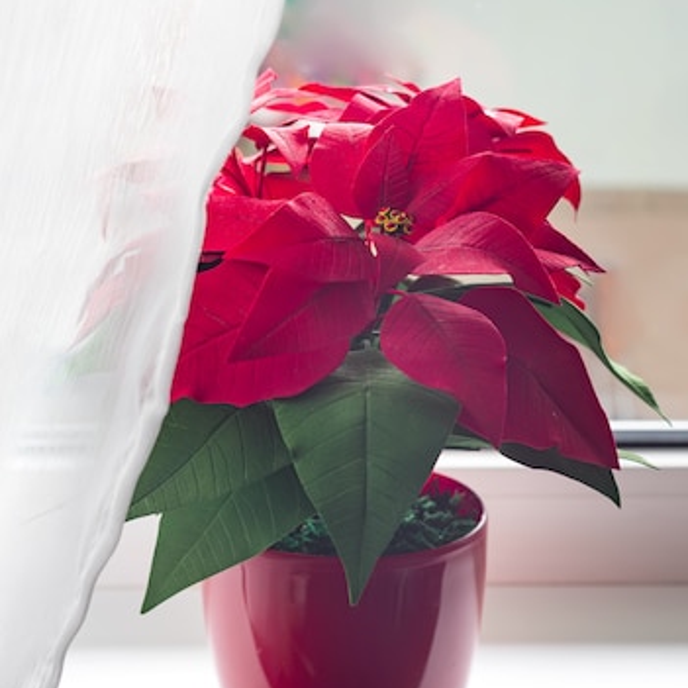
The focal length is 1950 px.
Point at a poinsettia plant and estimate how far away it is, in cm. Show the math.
Position in the image: (373, 324)
Edge pixels: (149, 606), (530, 116)
Size in the image = √((530 − 149)² + (606 − 116)²) = 621 px
True size ≈ 27.6 cm
Distance from the camera = focal length × true size / size in the image = 1950 × 27.6 / 621 = 86.7 cm
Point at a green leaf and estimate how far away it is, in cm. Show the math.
Position in the image: (365, 453)
Edge pixels: (351, 602), (375, 351)
Size in the image = √((375 − 351)² + (602 − 351)²) = 252 px
True size ≈ 10.6 cm
Distance from the camera = focal length × true size / size in the image = 1950 × 10.6 / 252 = 82.0 cm
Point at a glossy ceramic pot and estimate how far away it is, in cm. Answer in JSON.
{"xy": [349, 663], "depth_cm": 91.8}
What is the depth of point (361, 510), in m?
0.810
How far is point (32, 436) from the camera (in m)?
0.740
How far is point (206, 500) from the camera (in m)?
0.864
